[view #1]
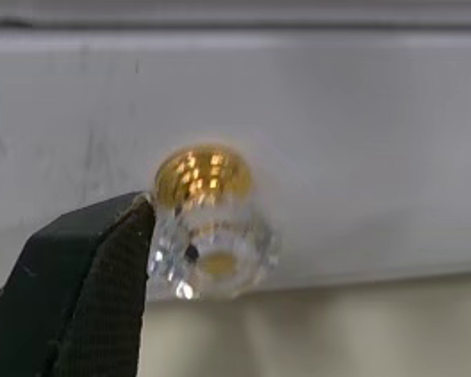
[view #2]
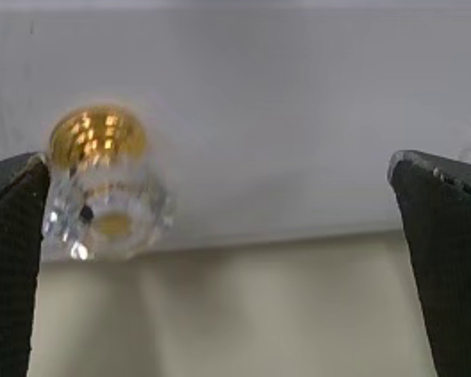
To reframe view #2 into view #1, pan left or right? left
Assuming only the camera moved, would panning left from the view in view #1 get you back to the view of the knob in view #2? no
